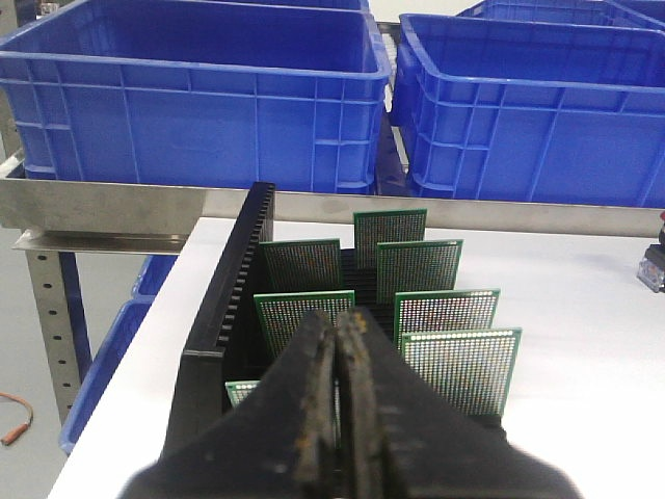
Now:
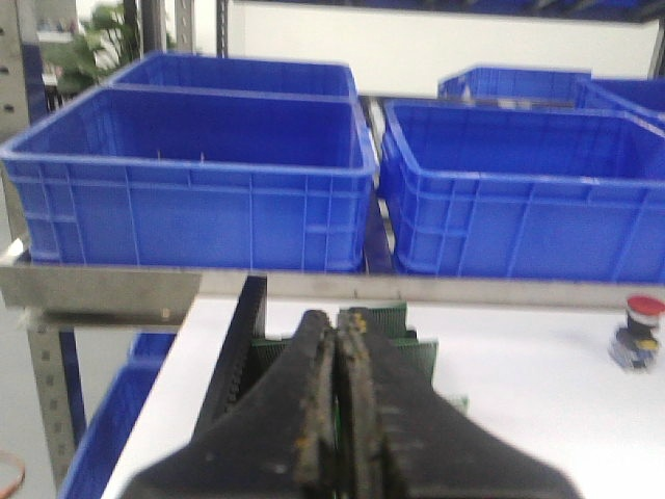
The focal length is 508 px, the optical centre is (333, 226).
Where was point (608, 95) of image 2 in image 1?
[637, 14]
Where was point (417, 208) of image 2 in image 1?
[435, 119]
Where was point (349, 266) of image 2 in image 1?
[361, 185]
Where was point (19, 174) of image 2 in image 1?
[7, 76]
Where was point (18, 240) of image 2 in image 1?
[12, 157]
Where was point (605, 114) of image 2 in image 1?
[636, 29]
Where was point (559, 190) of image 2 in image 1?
[592, 100]
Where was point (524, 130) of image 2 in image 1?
[549, 48]
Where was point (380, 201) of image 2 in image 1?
[394, 129]
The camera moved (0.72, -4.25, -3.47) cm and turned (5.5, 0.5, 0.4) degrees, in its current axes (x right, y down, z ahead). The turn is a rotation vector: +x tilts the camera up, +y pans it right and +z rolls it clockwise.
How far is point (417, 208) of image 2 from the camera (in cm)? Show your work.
Same point in image 1: (435, 119)
Lens distortion: small
Without the rotation = (435, 119) rotated by (-5.5, -0.5, -0.4) degrees = (428, 169)
Disparity in y = 169 − 208 = -39 px
Pixels from centre = 169 − 226 = -57 px
Depth = (focal length × move down − pixels from centre × move ahead) / disparity = (508 × (-4.25) − (-57) × (-3.47)) / (-39) = (-2159 − 197.79) / (-39) = -2356.79 / (-39) = 60.4 cm
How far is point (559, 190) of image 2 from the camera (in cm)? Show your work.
Same point in image 1: (592, 100)
Lens distortion: small
Without the rotation = (592, 100) rotated by (-5.5, -0.5, -0.4) degrees = (581, 149)
Disparity in y = 149 − 190 = -41 px
Pixels from centre = 149 − 226 = -77 px
Depth = (focal length × move down − pixels from centre × move ahead) / disparity = (508 × (-4.25) − (-77) × (-3.47)) / (-41) = (-2159 − 267.19) / (-41) = -2426.19 / (-41) = 59.2 cm
